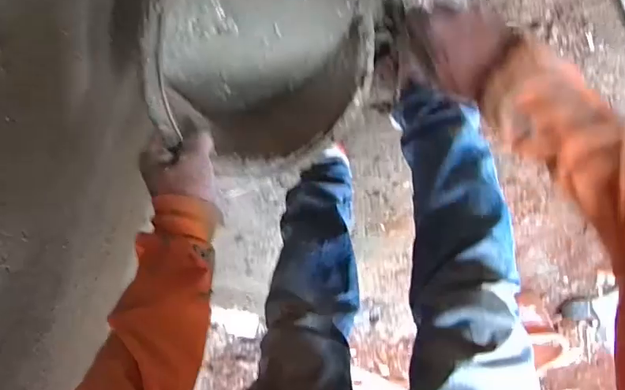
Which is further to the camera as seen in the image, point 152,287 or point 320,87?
point 320,87

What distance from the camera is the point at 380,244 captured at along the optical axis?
1.050m

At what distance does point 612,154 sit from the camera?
27.2 cm

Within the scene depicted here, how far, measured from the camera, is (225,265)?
121.9cm

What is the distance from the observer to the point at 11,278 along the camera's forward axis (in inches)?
13.76

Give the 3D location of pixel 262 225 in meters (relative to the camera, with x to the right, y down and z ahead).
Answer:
(-0.106, 0.066, 1.036)

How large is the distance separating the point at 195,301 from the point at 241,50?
0.294 m

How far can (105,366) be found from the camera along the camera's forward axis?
336 mm

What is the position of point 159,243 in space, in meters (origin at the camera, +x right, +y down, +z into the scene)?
(-0.125, 0.041, 0.387)

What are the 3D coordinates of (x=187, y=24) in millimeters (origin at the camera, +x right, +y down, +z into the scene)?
(-136, -191, 506)

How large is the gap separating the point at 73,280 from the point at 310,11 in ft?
1.324

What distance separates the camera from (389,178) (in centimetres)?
91.0

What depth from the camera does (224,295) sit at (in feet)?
4.486

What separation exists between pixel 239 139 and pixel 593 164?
34.2 centimetres

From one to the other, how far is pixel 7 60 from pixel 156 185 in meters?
0.169

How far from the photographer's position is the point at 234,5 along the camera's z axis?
495 millimetres

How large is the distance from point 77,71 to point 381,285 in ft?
3.020

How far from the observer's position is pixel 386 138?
0.848 meters

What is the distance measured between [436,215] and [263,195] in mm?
497
